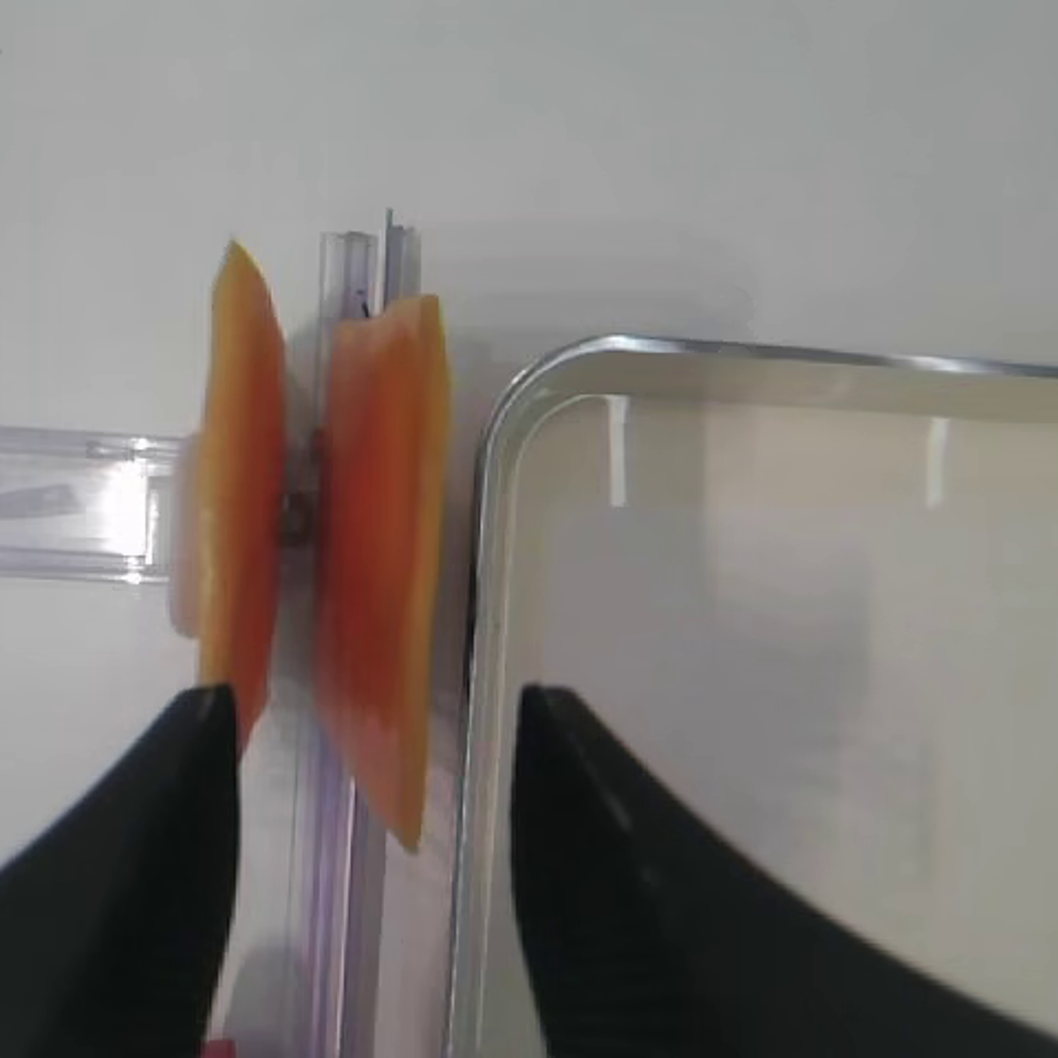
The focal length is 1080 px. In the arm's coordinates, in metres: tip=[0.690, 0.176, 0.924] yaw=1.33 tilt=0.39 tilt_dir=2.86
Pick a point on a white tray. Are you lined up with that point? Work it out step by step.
White tray: pixel (486, 574)
Where the gripper would land: (370, 665)
Offset right in the image ~ 0.029 m
Offset up in the image ~ 0.008 m
Image right, in the arm's axes = (cos(yaw), sin(yaw)) = (cos(1.33), sin(1.33)) = (0.238, 0.971)
Image up, in the arm's axes = (-sin(yaw), cos(yaw)) = (-0.971, 0.238)
Move = offset right * image right + offset up * image up = 0.029 * (0.238, 0.971) + 0.008 * (-0.971, 0.238) = (-0.001, 0.030) m
Target = tip + move = (0.690, 0.176) + (-0.001, 0.030) = (0.689, 0.206) m
Distance to move = sqrt((-0.001)**2 + 0.030**2) = 0.030 m
Lined up (within 0.02 m)? 0.030 >= 0.02, so no
